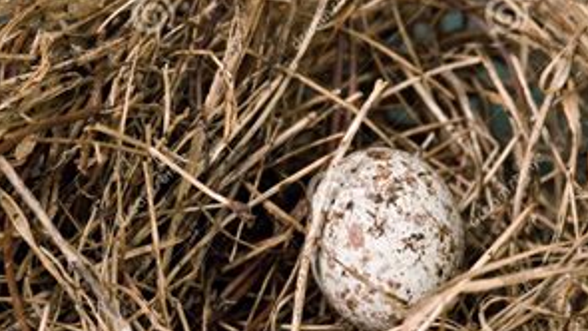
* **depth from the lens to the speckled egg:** 19.5 cm.
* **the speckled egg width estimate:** 1.6 cm.
